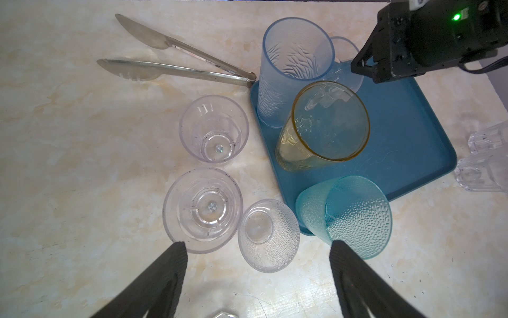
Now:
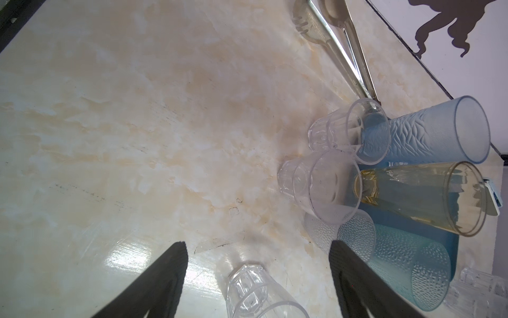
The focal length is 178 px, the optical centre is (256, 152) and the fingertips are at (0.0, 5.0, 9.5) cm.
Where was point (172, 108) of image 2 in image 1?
[50, 243]
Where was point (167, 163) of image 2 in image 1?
[72, 293]
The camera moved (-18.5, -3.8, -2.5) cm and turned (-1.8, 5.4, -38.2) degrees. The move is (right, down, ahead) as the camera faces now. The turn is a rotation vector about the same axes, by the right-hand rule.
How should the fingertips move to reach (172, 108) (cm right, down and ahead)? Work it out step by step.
Same point in image 1: (50, 243)
Lens distortion: small
Corrected for the turn = (50, 243) rotated by (1.8, -5.4, 38.2) degrees = (-6, 77)
Disparity in x = -6 - 172 = -178 px
Pixels from centre = -6 - 256 = -262 px
Depth = (focal length × move right - pixels from centre × move ahead) / disparity = (178 × (-18.5) - (-262) × (-2.5)) / (-178) = (-3293 - 655) / (-178) = -3948 / (-178) = 22.2 cm
Right of the camera ≈ -10.5 cm
Down from the camera ≈ -5.1 cm
From the fingertips = (right, down, depth) - fingertips = (-10.5, -5.1, 22.2) - (0.0, 5.0, 9.5) = (-10.5, -10.1, 12.7) cm
Would the fingertips close on that exact spot? no
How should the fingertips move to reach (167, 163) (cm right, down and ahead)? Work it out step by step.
Same point in image 1: (72, 293)
Lens distortion: small
Corrected for the turn = (72, 293) rotated by (1.8, -5.4, 38.2) degrees = (-18, 137)
Disparity in x = -18 - 167 = -185 px
Pixels from centre = -18 - 256 = -274 px
Depth = (focal length × move right - pixels from centre × move ahead) / disparity = (178 × (-18.5) - (-274) × (-2.5)) / (-185) = (-3293 - 685) / (-185) = -3978 / (-185) = 21.5 cm
Right of the camera = (x - centre x) × depth / focal length = (167 - 256) × 21.5 / 178 = -10.8 cm
Down from the camera = (y - centre y) × depth / focal length = (163 - 152) × 21.5 / 178 = 1.3 cm
From the fingertips = (right, down, depth) - fingertips = (-10.8, 1.3, 21.5) - (0.0, 5.0, 9.5) = (-10.8, -3.7, 12.0) cm
Would the fingertips close on that exact spot? no
